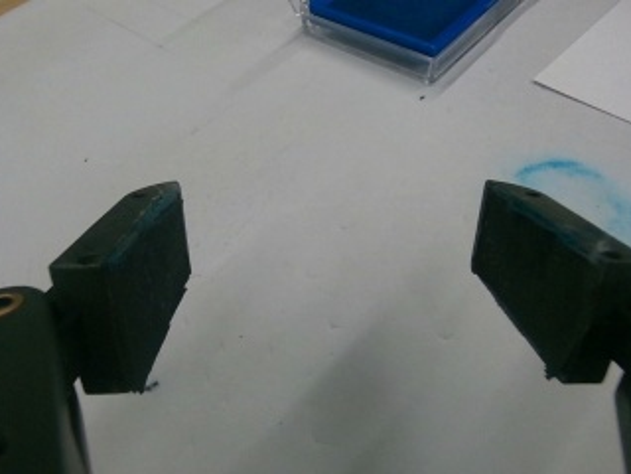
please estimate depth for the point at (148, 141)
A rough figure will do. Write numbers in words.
twenty-one centimetres
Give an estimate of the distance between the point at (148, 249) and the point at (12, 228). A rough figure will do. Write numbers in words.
fifteen centimetres
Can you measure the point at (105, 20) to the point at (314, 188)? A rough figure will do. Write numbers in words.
twenty-two centimetres
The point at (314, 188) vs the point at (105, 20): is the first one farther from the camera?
no
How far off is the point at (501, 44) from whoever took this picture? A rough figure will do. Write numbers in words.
twenty-two centimetres
